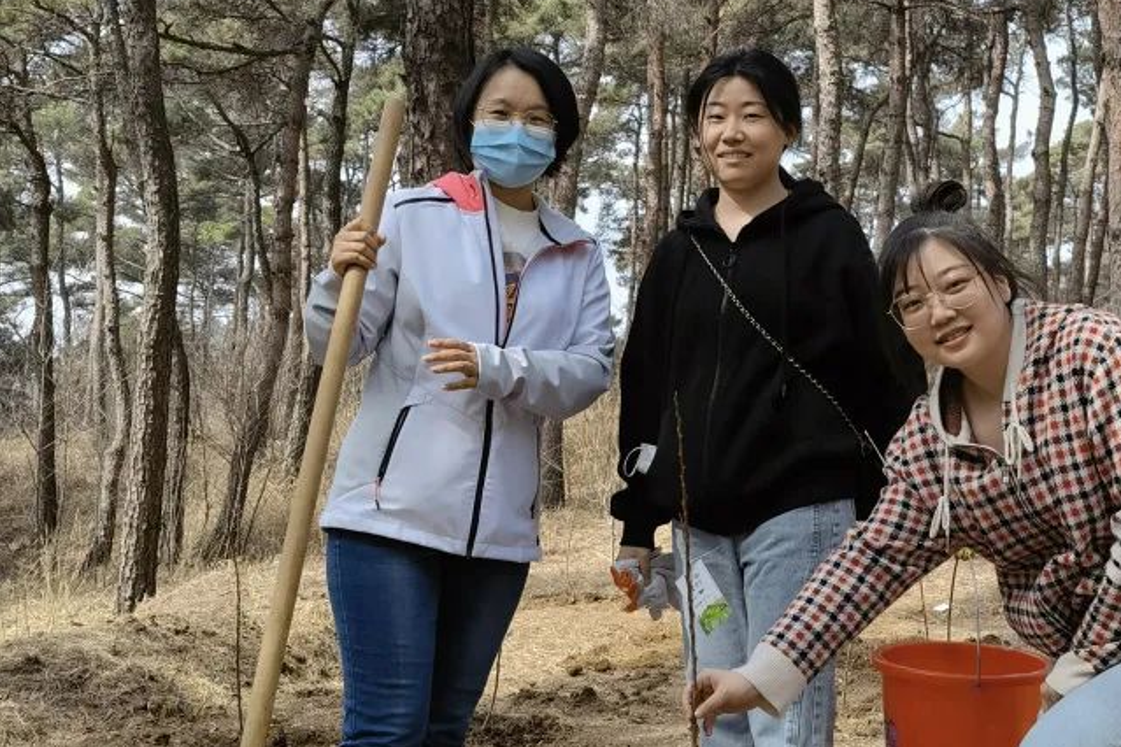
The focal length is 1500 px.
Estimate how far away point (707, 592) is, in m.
2.666
